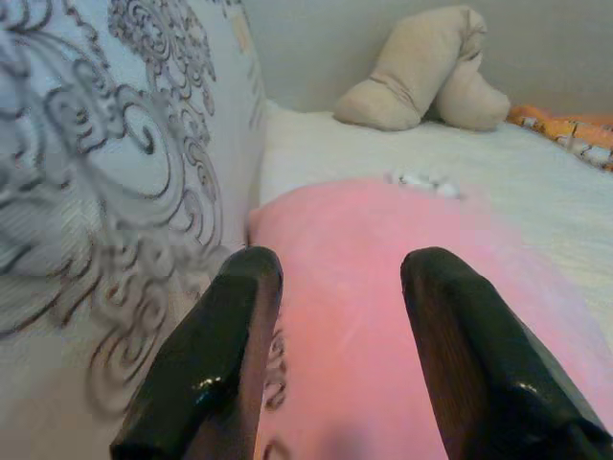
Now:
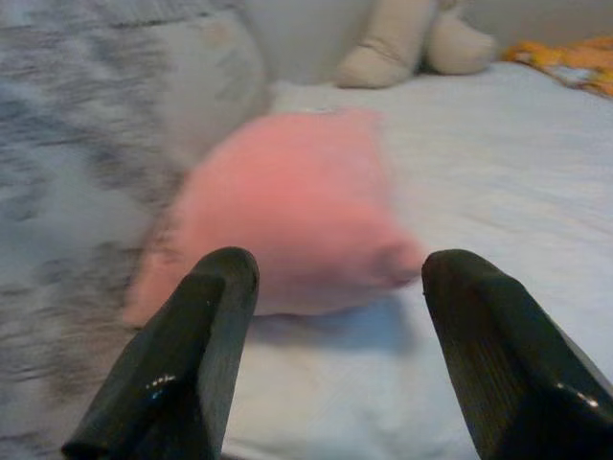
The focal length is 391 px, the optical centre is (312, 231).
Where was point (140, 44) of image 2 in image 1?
[186, 23]
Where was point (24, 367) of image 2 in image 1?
out of view
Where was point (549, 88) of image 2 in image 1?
[575, 164]
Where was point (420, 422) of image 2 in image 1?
out of view
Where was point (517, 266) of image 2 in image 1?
out of view
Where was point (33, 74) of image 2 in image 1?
out of view
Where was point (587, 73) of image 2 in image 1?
[604, 153]
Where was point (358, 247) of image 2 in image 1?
out of view
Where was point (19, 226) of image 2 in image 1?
out of view
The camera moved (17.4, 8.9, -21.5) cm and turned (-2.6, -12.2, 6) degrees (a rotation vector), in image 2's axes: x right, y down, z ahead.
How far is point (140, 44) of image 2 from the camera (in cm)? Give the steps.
In image 1: (186, 23)
Lens distortion: small
Without the rotation = (186, 23) rotated by (2.6, 12.2, -6) degrees = (250, 21)
Disparity in x = 250 - 140 = 110 px
Pixels from centre = 250 - 312 = -62 px
Depth = (focal length × move right - pixels from centre × move ahead) / disparity = (391 × 17.4 - (-62) × (-21.5)) / 110 = (6803.4 - 1333) / 110 = 5470.4 / 110 = 49.7 cm
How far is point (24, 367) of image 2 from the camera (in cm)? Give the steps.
In image 1: out of view, so can't triangulate
Estimated depth ≈ 24.6 cm
